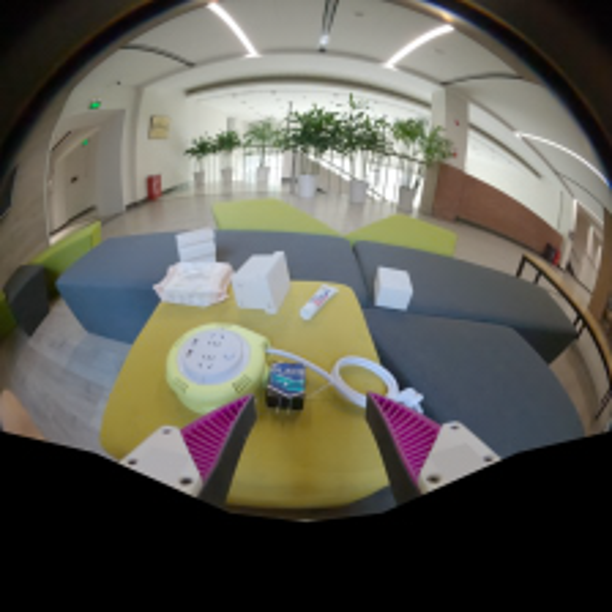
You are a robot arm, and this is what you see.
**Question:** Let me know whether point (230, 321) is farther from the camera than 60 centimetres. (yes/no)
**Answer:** no

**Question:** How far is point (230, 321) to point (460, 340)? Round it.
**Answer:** 49 centimetres

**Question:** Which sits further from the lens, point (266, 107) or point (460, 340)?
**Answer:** point (266, 107)

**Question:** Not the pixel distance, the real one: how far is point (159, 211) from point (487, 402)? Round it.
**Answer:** 422 centimetres

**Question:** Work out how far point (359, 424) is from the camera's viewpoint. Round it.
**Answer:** 26 centimetres

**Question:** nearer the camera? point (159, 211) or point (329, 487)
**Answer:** point (329, 487)

